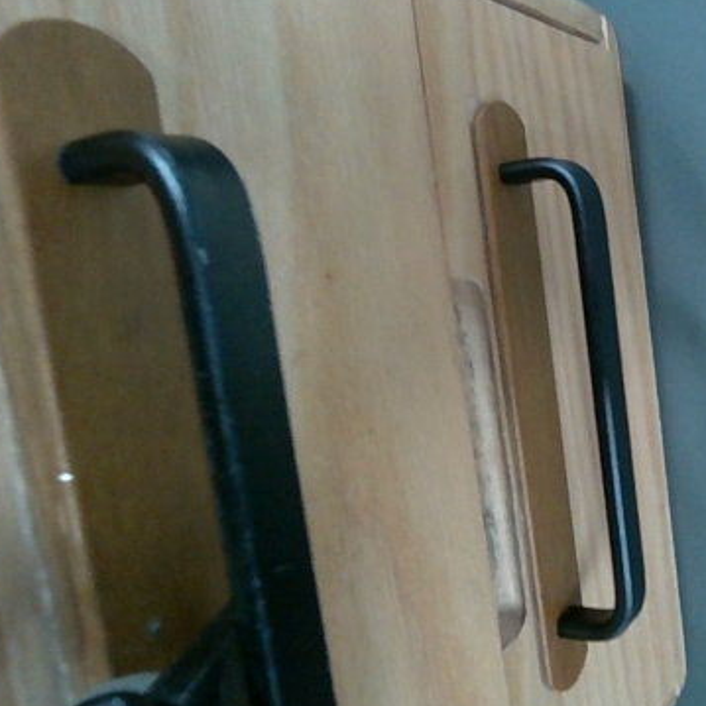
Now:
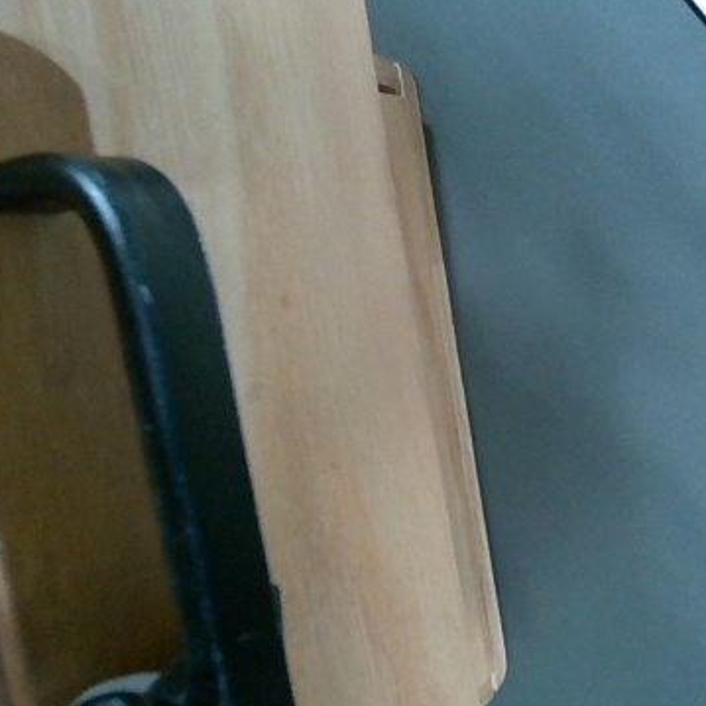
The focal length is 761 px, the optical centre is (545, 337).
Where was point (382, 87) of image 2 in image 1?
[592, 39]
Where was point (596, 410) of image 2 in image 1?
out of view
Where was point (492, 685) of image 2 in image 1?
[677, 689]
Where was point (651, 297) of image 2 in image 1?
out of view
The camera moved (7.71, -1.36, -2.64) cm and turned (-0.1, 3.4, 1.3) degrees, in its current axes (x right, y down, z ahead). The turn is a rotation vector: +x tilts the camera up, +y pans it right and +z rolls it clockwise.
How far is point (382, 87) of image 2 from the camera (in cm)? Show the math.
In image 1: (592, 39)
Lens distortion: small
Corrected for the turn = (592, 39) rotated by (0.1, -3.4, -1.3) degrees = (540, 37)
Shift in x = 540 - 382 = 158 px
Pixels from centre = 540 - 545 = -5 px
Depth = (focal length × move right - pixels from centre × move ahead) / shift = (761 × 7.71 - (-5) × (-2.64)) / 158 = (5867.31 - 13.2) / 158 = 5854.11 / 158 = 37.1 cm
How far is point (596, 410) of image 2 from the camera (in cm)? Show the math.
In image 1: out of view, so can't triangulate
Estimated depth ≈ 38.3 cm
